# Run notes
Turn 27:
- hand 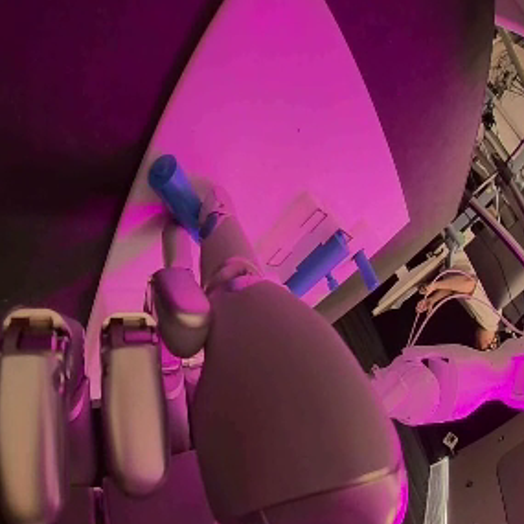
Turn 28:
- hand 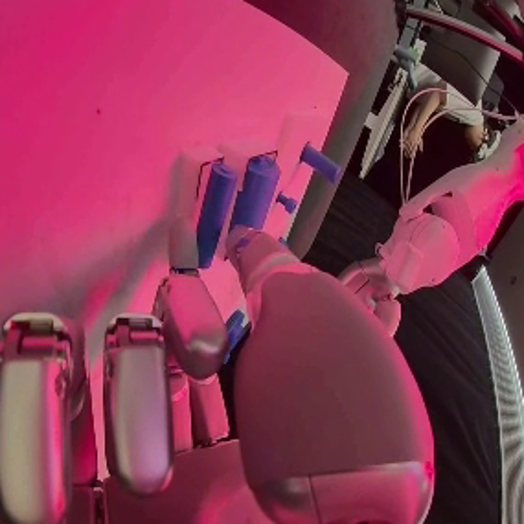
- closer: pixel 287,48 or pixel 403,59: pixel 287,48
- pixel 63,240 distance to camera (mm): 76
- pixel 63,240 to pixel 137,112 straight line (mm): 50
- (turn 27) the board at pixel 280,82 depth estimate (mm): 104
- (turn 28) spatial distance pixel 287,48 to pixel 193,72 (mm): 89
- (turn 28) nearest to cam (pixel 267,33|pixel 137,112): pixel 137,112
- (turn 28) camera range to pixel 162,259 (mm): 144
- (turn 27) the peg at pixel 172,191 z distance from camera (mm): 105
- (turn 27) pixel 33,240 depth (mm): 90
